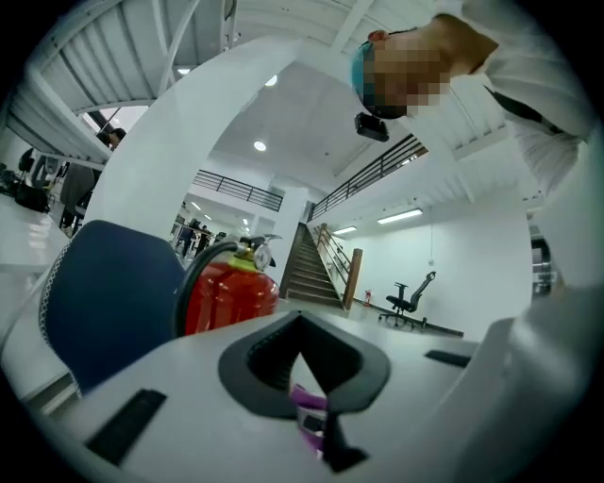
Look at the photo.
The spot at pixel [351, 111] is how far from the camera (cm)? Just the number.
326.6
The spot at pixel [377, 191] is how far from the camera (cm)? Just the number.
248.6
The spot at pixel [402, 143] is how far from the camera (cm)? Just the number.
215.9
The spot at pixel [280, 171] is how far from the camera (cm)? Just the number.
607.2
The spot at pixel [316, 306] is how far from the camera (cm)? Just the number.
211.9
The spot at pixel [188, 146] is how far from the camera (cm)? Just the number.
36.8
